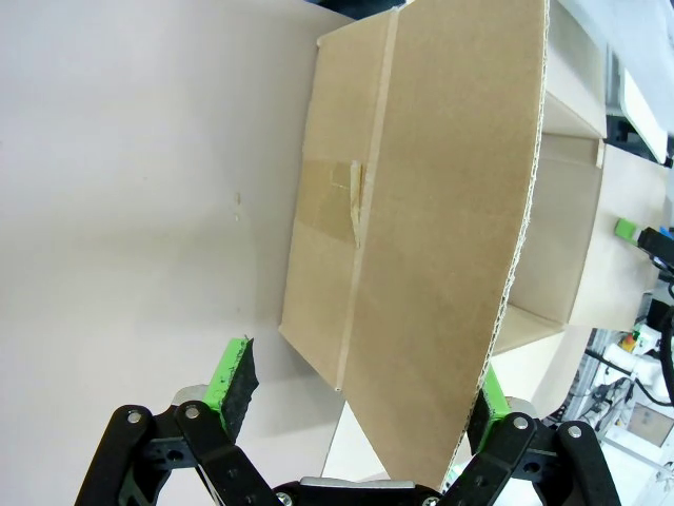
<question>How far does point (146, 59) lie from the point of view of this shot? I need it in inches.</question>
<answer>8.8 in</answer>
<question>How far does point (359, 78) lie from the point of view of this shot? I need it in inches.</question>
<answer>8.9 in</answer>
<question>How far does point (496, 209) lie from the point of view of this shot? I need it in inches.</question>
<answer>4.6 in</answer>
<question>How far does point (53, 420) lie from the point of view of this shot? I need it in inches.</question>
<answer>9.6 in</answer>
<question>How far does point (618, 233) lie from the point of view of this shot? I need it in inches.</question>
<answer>15.3 in</answer>
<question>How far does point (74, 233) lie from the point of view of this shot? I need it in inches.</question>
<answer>9.0 in</answer>
